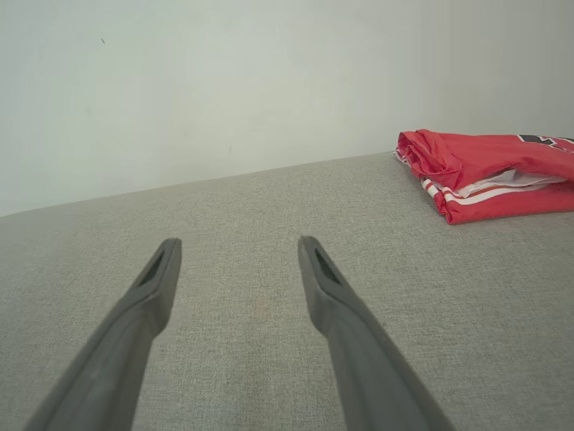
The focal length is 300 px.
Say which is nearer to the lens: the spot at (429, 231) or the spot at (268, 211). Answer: Closer: the spot at (429, 231)
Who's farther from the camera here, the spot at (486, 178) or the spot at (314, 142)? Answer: The spot at (314, 142) is the farther one.
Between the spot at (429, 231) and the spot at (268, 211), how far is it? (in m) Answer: Best guess: 0.164 m.
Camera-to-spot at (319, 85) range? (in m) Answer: I'd say 0.566 m.
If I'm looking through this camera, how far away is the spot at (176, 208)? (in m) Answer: Somewhere near 0.390 m.
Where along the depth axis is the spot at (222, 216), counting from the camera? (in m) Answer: The spot at (222, 216) sits about 0.347 m away.
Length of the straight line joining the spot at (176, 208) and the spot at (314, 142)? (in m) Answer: ~0.335 m
